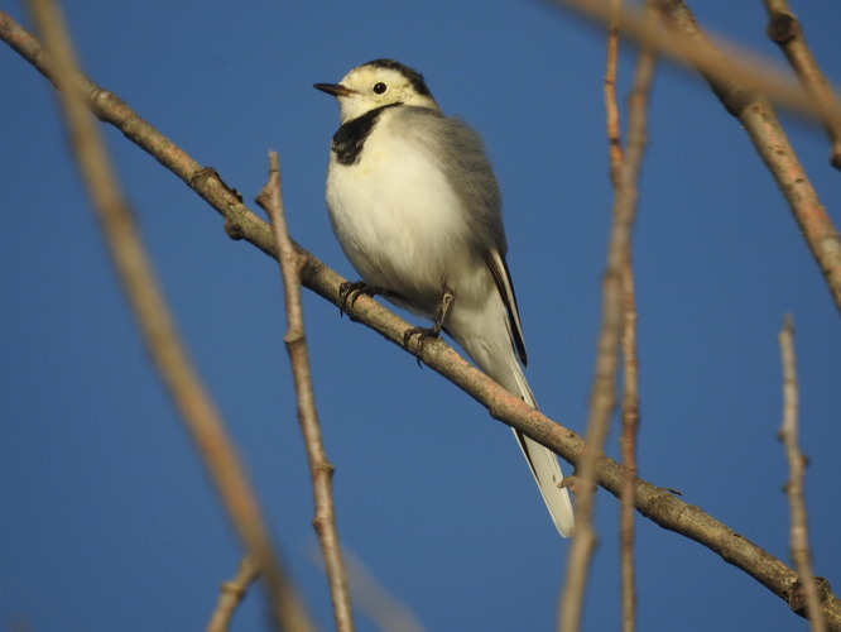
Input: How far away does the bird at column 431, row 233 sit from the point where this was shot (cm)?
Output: Looks like 50.9 centimeters.
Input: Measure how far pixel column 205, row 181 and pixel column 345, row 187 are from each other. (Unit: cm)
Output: The distance is about 9.8 centimeters.
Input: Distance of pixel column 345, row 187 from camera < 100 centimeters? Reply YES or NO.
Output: YES
